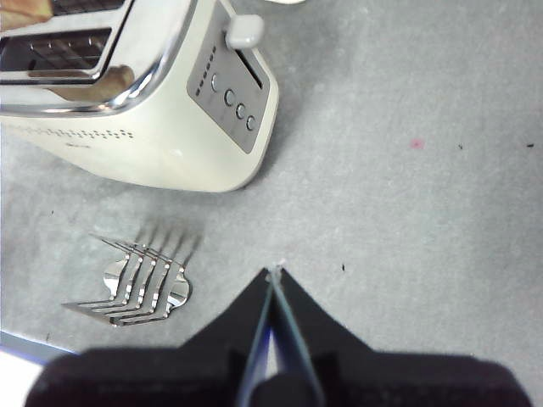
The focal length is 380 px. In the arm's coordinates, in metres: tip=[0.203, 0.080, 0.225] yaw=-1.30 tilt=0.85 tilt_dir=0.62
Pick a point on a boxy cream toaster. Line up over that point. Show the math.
Boxy cream toaster: at (149, 92)
Going straight down, the gripper lands at: (369, 333)
Error right in the picture ≈ -0.104 m
Error up in the picture ≈ 0.137 m
Picture right, in the arm's axes = (cos(yaw), sin(yaw)) = (cos(-1.30), sin(-1.30)) = (0.267, -0.964)
Picture up, in the arm's axes = (-sin(yaw), cos(yaw)) = (0.964, 0.267)
Move = error right · picture right + error up · picture up = -0.104 · (0.267, -0.964) + 0.137 · (0.964, 0.267) = (0.104, 0.137) m
Target = tip + move = (0.203, 0.080) + (0.104, 0.137) = (0.307, 0.217) m
Distance to move = √(0.104² + 0.137²) = 0.172 m
Already lined up (within 0.02 m)? 0.172 ≥ 0.02, so no
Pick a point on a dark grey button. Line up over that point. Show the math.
Dark grey button: at (251, 122)
Going straight down, the gripper lands at: (369, 333)
Error right in the picture ≈ -0.082 m
Error up in the picture ≈ 0.182 m
Picture right, in the arm's axes = (cos(yaw), sin(yaw)) = (cos(-1.30), sin(-1.30)) = (0.267, -0.964)
Picture up, in the arm's axes = (-sin(yaw), cos(yaw)) = (0.964, 0.267)
Move = error right · picture right + error up · picture up = -0.082 · (0.267, -0.964) + 0.182 · (0.964, 0.267) = (0.154, 0.128) m
Target = tip + move = (0.203, 0.080) + (0.154, 0.128) = (0.357, 0.208) m
Distance to move = √(0.154² + 0.128²) = 0.200 m
Already lined up (within 0.02 m)? 0.200 ≥ 0.02, so no
